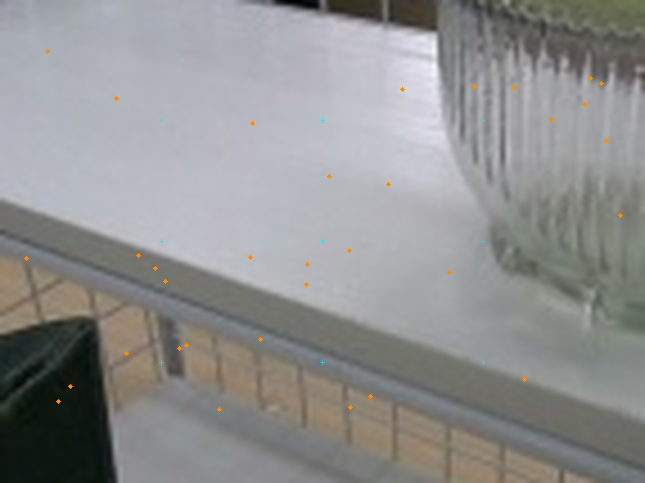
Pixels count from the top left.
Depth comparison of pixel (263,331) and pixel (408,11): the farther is pixel (408,11).
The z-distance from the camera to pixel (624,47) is 12.7 cm.
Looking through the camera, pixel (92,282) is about 21.5 cm away.
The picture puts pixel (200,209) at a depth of 21.0 cm.
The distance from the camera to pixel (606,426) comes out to 14.4 cm.
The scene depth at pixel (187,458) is 43.3 cm.
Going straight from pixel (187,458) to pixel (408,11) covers 140.1 cm.
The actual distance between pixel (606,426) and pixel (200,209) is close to 10.0 cm.
